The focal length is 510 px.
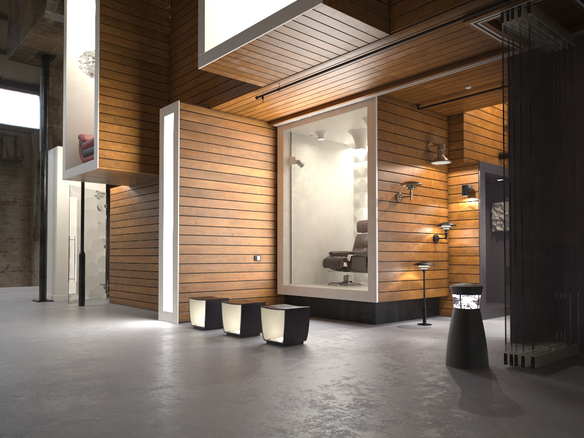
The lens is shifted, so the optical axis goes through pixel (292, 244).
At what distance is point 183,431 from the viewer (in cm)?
267

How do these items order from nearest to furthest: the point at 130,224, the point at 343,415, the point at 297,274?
the point at 343,415, the point at 297,274, the point at 130,224

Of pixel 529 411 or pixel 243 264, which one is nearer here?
pixel 529 411

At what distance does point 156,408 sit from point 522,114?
359 cm

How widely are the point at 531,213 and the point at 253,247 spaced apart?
452 cm

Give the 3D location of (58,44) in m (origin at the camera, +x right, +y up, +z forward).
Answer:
(-4.58, 3.91, 9.91)

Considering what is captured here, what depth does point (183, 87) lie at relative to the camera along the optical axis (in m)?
7.87

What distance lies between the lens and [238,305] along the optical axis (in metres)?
6.12

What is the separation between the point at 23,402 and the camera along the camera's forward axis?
10.5 ft

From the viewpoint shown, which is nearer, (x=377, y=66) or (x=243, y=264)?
(x=377, y=66)

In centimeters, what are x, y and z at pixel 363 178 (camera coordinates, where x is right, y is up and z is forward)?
(127, 116, 894)

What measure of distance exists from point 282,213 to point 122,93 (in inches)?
120

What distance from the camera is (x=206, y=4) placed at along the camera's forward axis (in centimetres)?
569

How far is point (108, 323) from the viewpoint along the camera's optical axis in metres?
7.00

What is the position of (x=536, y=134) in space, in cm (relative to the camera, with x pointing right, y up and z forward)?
(201, 90, 415)

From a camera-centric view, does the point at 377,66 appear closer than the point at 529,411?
No

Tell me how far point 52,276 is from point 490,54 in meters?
9.23

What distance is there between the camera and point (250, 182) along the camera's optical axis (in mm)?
7787

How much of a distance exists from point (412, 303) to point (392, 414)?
180 inches

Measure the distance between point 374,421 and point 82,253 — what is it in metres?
7.90

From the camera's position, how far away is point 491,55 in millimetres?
5262

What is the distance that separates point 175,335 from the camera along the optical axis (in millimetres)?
5933

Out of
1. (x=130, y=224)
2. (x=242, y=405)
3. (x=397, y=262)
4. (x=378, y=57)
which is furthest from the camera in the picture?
(x=130, y=224)
